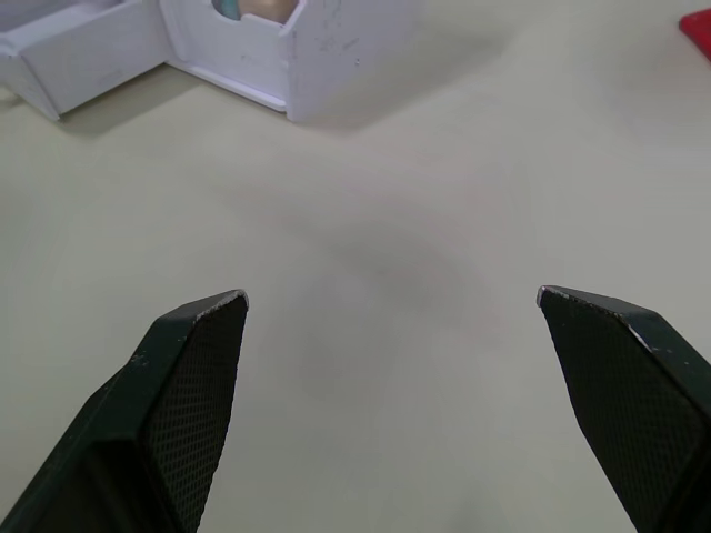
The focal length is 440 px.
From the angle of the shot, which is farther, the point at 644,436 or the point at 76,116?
the point at 76,116

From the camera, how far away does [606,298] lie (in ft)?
0.278

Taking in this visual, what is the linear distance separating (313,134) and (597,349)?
0.267 metres

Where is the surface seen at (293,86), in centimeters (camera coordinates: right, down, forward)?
(-4.3, -12.1, 30.1)

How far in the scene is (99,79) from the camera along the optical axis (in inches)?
12.60

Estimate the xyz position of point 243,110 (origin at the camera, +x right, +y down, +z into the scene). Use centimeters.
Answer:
(-8.4, -11.4, 33.0)

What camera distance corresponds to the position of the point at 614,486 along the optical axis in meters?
0.075

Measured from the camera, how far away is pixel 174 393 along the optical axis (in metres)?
0.063

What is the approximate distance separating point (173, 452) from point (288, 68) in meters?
0.278

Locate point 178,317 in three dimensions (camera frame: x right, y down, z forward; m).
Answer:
(-0.030, 0.009, 0.073)

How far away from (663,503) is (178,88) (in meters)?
0.381

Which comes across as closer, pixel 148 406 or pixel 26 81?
pixel 148 406

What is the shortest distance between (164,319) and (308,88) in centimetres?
27.7

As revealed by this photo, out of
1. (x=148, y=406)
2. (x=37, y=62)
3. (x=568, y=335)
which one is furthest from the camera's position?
(x=37, y=62)

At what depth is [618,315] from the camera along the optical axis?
7.3 centimetres

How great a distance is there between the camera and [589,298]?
86mm

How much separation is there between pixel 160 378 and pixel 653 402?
0.072 meters

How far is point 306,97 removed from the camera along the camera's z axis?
1.038 feet

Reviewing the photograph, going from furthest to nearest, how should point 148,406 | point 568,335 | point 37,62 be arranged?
1. point 37,62
2. point 568,335
3. point 148,406

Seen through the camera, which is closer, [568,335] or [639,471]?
[639,471]

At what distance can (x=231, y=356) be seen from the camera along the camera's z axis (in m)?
0.090

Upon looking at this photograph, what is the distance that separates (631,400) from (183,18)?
36.5cm

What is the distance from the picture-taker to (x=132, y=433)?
5.4cm
